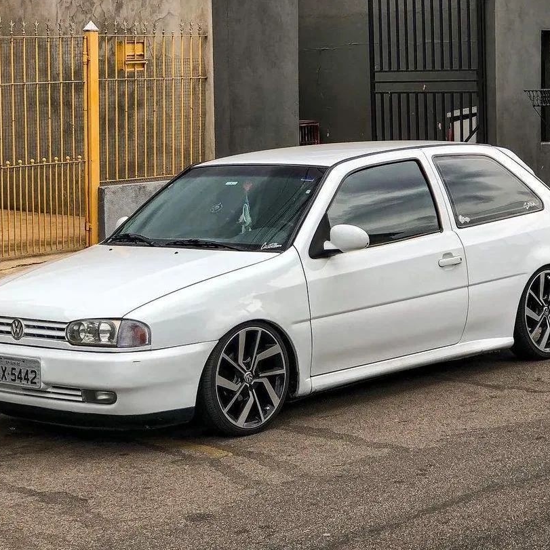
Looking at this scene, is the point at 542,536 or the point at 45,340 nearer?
the point at 542,536

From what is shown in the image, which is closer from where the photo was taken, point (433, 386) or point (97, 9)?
point (433, 386)

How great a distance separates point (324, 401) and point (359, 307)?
709 mm

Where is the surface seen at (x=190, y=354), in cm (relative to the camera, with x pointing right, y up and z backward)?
(-42, -39, -613)

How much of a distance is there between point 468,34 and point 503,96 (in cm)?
95

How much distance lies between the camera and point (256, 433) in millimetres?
6563

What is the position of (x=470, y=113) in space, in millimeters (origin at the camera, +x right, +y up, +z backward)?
(2269, 1875, -14373)

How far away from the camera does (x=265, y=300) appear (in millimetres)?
6490

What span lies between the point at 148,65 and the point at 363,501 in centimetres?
877

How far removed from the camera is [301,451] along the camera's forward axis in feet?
20.5

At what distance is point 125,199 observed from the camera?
12849mm

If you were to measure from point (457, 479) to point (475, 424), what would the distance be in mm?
1054

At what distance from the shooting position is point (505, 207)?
8030mm

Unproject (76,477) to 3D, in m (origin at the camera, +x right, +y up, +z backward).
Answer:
(-0.94, -0.96, -5.86)

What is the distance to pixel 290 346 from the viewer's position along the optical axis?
6657 mm

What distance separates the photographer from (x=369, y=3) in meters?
15.0

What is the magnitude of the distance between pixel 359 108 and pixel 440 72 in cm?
209

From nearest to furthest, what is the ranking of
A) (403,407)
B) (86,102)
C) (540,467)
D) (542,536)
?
(542,536) < (540,467) < (403,407) < (86,102)

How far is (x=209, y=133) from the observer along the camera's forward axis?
44.5ft

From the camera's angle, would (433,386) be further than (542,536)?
Yes

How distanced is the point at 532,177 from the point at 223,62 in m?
5.74

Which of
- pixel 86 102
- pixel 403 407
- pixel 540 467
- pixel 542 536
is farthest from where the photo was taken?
pixel 86 102

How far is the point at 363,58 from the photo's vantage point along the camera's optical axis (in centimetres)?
1801
